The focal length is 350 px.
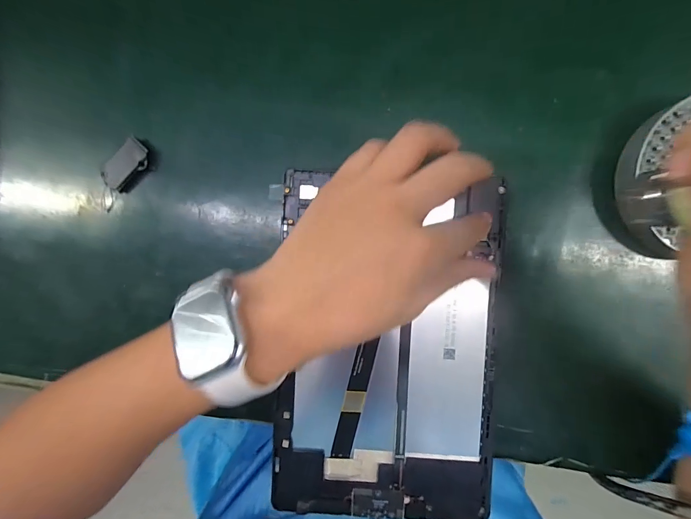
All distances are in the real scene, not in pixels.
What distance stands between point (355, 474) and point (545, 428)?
0.151 metres

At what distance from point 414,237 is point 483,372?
13.2cm

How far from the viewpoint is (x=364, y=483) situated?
0.825 feet

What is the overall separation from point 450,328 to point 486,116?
0.521ft

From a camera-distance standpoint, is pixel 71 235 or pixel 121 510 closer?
pixel 71 235

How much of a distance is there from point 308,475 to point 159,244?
206mm

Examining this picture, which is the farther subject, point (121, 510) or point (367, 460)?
point (121, 510)

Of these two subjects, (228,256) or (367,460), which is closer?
(367,460)

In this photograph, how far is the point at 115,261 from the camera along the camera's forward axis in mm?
275

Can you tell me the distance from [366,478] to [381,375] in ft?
0.245

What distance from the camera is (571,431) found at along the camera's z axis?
10.82 inches

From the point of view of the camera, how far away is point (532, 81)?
26.3 centimetres

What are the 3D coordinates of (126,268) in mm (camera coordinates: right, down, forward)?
(-171, 7, 276)

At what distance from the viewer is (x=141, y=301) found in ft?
0.944

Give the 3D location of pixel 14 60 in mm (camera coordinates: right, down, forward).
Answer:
(-246, -148, 263)

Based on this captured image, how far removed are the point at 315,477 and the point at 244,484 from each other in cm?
9.0

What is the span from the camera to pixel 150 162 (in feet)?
0.886

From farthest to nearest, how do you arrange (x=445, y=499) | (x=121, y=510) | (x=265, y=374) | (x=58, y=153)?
(x=121, y=510)
(x=58, y=153)
(x=445, y=499)
(x=265, y=374)

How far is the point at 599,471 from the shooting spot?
0.266 m

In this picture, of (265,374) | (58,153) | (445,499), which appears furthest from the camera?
(58,153)

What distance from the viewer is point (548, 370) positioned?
10.92 inches

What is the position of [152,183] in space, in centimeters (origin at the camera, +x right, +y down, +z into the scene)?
(-14.9, -5.8, 27.3)

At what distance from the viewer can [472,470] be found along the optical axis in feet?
0.810
